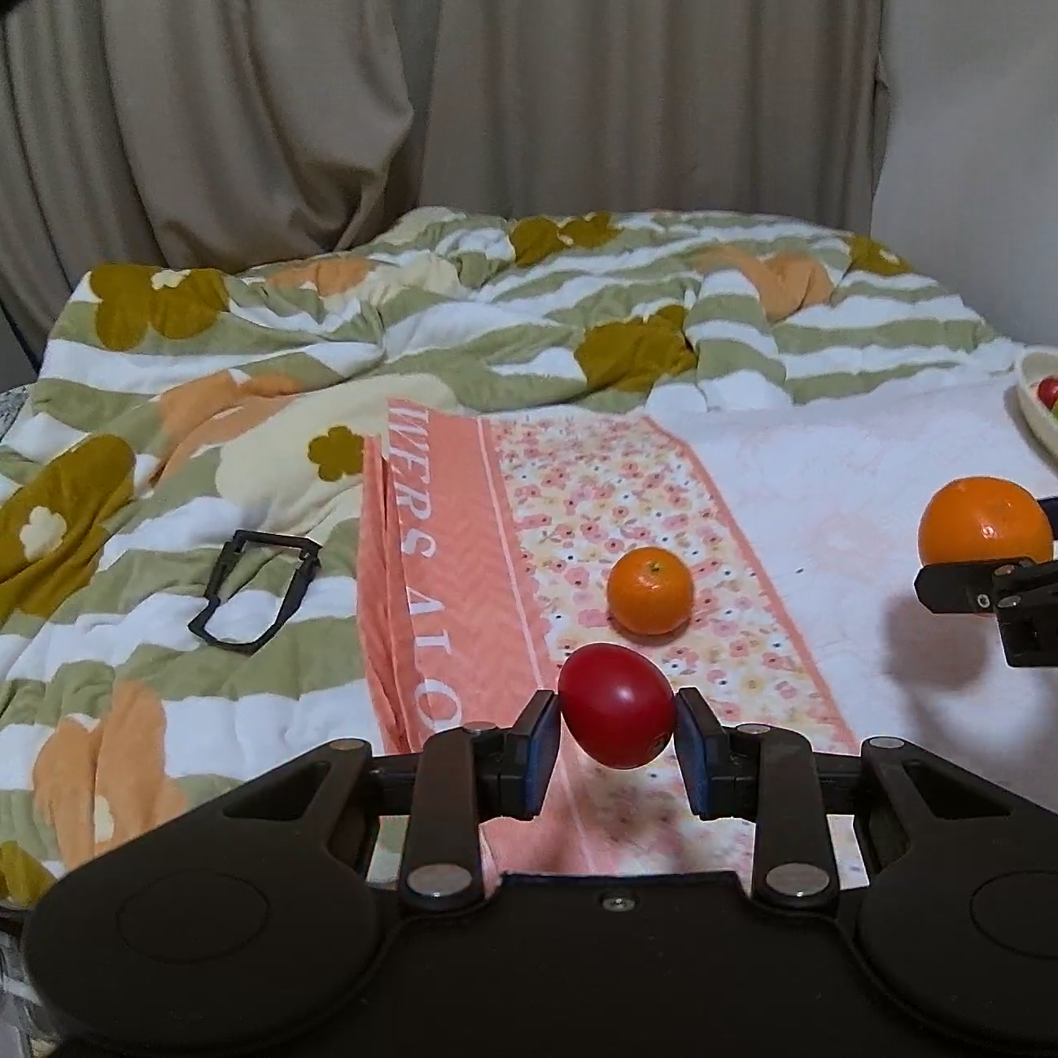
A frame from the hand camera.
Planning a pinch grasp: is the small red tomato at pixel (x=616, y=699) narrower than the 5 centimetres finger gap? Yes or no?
yes

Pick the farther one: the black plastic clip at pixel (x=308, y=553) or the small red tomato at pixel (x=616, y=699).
the black plastic clip

